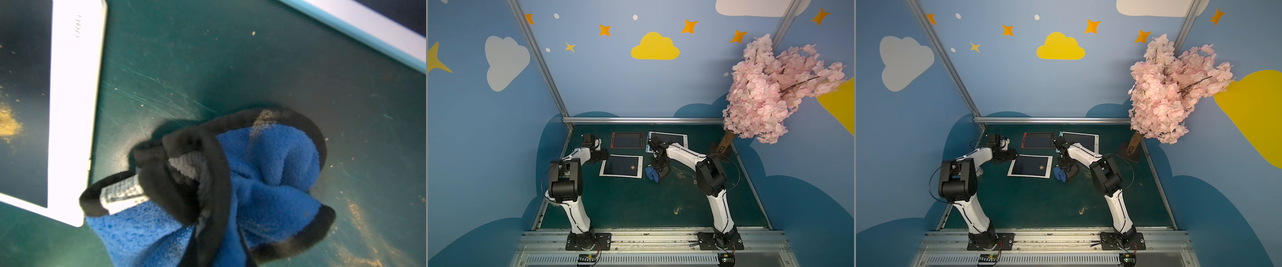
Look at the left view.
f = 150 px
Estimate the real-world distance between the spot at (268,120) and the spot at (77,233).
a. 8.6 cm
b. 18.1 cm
b
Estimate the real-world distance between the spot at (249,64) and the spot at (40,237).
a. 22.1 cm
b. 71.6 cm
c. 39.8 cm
a
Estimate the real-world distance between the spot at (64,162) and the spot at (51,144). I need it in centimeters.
1.5 cm.
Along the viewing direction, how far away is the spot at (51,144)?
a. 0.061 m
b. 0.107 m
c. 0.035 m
b
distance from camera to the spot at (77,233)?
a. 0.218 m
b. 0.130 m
b
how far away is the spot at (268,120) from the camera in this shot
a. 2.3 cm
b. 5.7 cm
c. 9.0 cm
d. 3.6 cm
c
